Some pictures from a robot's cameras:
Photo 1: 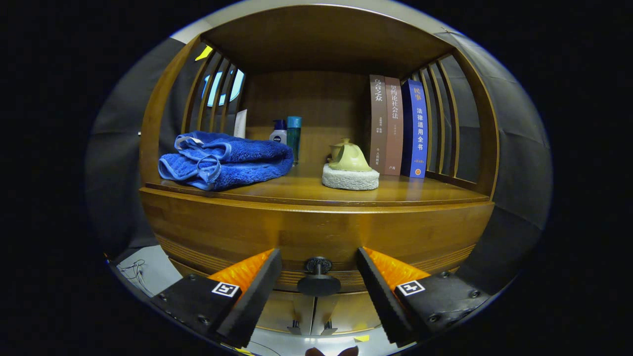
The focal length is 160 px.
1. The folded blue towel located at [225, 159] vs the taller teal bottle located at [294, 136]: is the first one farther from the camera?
nope
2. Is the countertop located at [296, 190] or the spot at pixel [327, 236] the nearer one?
the spot at pixel [327, 236]
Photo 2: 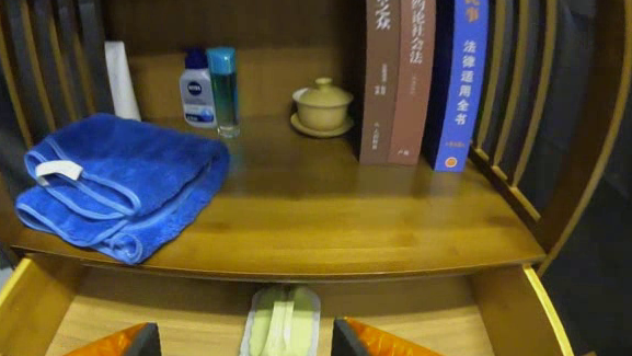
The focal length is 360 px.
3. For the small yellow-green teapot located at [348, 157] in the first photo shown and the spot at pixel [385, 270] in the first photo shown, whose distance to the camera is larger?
the small yellow-green teapot located at [348, 157] in the first photo shown
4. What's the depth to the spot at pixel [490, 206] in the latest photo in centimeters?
36.0cm
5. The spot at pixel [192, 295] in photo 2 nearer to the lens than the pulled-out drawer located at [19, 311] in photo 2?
nope
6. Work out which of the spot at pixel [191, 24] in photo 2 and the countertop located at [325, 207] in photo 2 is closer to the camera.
the countertop located at [325, 207] in photo 2
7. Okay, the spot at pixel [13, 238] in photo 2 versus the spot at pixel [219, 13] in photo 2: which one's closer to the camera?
the spot at pixel [13, 238] in photo 2
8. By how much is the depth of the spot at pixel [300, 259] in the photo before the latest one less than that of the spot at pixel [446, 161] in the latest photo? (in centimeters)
28.2cm
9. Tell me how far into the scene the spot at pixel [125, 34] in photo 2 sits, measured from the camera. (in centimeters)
45.5cm
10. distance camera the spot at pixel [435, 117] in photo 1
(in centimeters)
29.7cm
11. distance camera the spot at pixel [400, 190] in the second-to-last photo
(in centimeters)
18.5cm
